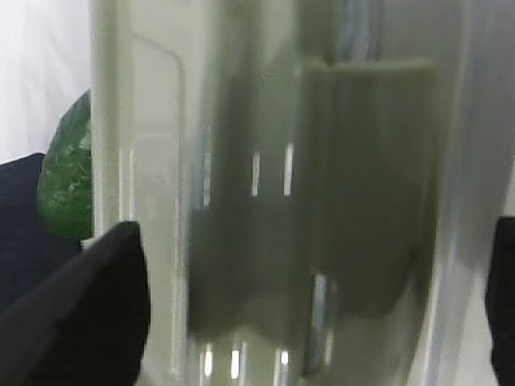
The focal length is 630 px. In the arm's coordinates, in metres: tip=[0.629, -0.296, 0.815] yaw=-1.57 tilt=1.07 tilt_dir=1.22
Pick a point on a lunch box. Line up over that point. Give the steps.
Lunch box: pixel (278, 140)
Where the gripper would land: (313, 262)
Gap right in the image ≈ 0.016 m (measured in the arm's xy plane; from this camera angle, the point appears left of the landing spot)
Gap up in the image ≈ 0.026 m
Image right, in the arm's axes = (cos(yaw), sin(yaw)) = (cos(-1.57), sin(-1.57)) = (0.001, -1.000)
Image up, in the arm's axes = (-sin(yaw), cos(yaw)) = (1.000, 0.001)
Move = gap right * image right + gap up * image up = 0.016 * (0.001, -1.000) + 0.026 * (1.000, 0.001) = (0.026, -0.016) m
New position = tip + move = (0.629, -0.296) + (0.026, -0.016) = (0.655, -0.312) m
Length of the move = sqrt(0.026^2 + (-0.016)^2) = 0.031 m
Lined up already (within 0.02 m)? 0.031 >= 0.02, so no
